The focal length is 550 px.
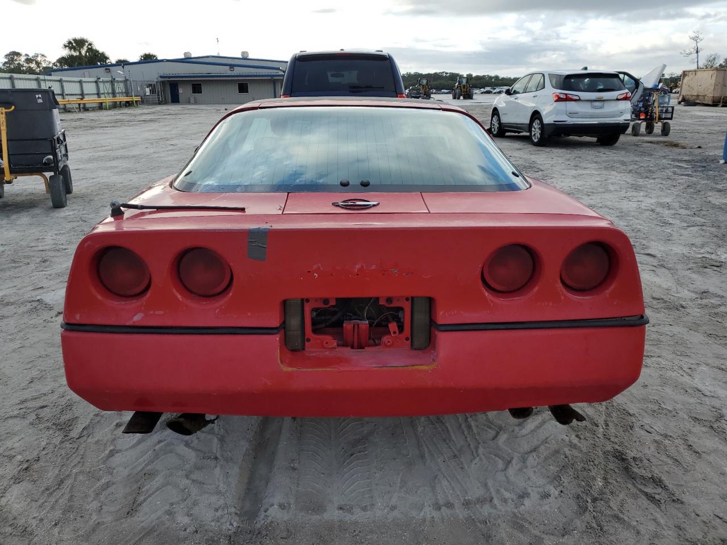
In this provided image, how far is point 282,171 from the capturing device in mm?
2377

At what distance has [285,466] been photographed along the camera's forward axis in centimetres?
234

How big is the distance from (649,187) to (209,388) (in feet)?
27.7

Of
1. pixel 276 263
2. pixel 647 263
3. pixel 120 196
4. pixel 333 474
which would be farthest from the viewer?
pixel 120 196

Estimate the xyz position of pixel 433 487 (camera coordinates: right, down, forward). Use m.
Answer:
(0.28, 0.87, 2.21)

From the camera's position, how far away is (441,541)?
1.93 meters

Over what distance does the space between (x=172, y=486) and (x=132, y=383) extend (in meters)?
0.58

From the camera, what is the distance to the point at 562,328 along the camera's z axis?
6.27 feet

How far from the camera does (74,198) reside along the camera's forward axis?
27.7ft

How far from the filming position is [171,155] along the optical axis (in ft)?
42.2

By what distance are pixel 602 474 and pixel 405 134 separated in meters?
1.75

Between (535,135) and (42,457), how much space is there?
13.0 meters

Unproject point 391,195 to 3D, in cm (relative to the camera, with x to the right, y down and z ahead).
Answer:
(11, -31, 219)

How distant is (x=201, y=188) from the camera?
233cm

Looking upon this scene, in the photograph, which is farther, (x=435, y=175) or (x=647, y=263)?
(x=647, y=263)

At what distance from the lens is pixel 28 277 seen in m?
4.88

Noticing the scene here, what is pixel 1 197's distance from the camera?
27.6 feet

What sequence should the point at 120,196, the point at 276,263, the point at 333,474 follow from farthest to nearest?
the point at 120,196, the point at 333,474, the point at 276,263

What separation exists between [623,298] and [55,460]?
2426mm

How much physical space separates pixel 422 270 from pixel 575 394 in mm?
751

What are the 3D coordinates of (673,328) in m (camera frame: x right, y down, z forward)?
(2.13, 0.39, 3.76)

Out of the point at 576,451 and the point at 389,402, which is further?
the point at 576,451
